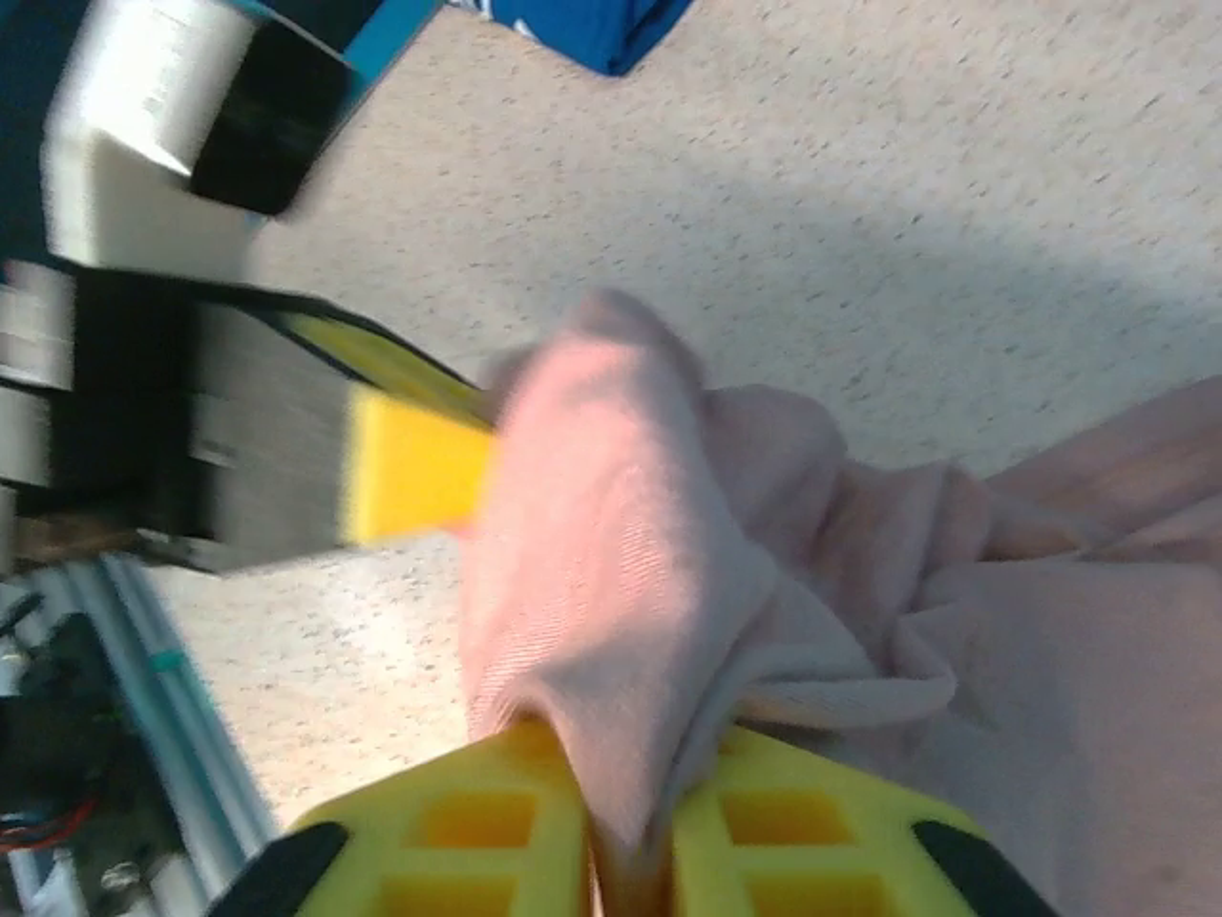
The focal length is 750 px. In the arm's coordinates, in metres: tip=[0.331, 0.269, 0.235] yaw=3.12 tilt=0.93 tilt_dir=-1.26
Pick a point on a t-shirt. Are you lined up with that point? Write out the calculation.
T-shirt: pixel (611, 575)
Going straight down, the gripper lands at: (624, 743)
Gap right in the image ≈ 0.004 m
Gap up in the image ≈ 0.019 m
Image right, in the arm's axes = (cos(yaw), sin(yaw)) = (cos(3.12), sin(3.12)) = (-1.000, 0.022)
Image up, in the arm's axes = (-sin(yaw), cos(yaw)) = (-0.022, -1.000)
Move = gap right × image right + gap up × image up = 0.004 × (-1.000, 0.022) + 0.019 × (-0.022, -1.000) = (-0.004, -0.019) m
New position = tip + move = (0.331, 0.269) + (-0.004, -0.019) = (0.327, 0.250) m
Distance to move = √((-0.004)² + (-0.019)²) = 0.019 m
Lined up (within 0.02 m)? 0.019 < 0.02, so yes
